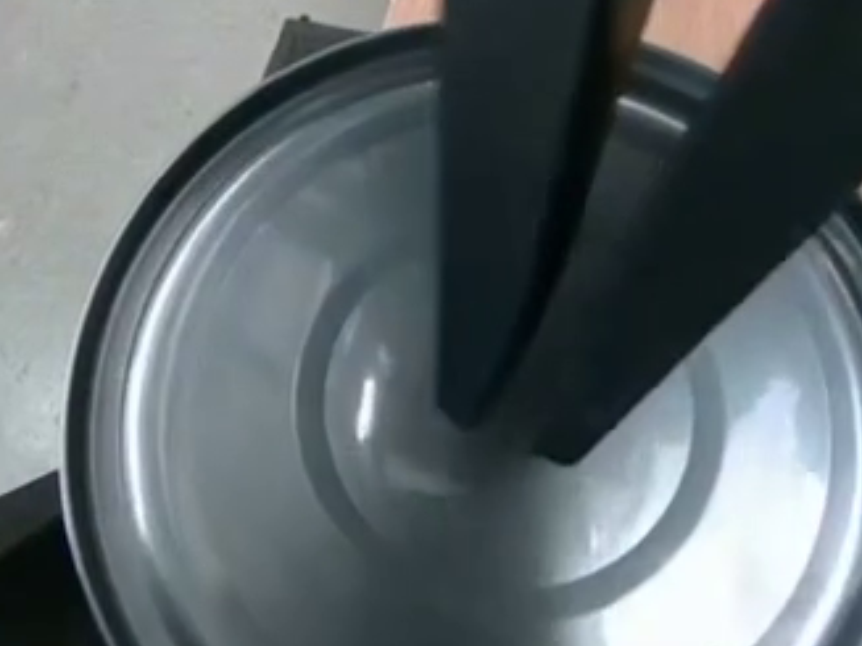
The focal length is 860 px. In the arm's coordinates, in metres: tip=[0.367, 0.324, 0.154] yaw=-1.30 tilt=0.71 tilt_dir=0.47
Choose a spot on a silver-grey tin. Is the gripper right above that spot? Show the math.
Silver-grey tin: at (409, 607)
Going straight down, the gripper lands at: (492, 471)
Error right in the image ≈ -0.007 m
Error up in the image ≈ -0.018 m
Image right, in the arm's axes = (cos(yaw), sin(yaw)) = (cos(-1.30), sin(-1.30)) = (0.267, -0.964)
Image up, in the arm's axes = (-sin(yaw), cos(yaw)) = (0.964, 0.267)
Move = error right × image right + error up × image up = -0.007 × (0.267, -0.964) + (-0.018) × (0.964, 0.267) = (-0.019, 0.002) m
Target = tip + move = (0.367, 0.324) + (-0.019, 0.002) = (0.348, 0.326) m
Length of the move = √((-0.019)² + 0.002²) = 0.019 m
Lined up (within 0.02 m)? 0.019 < 0.02, so yes
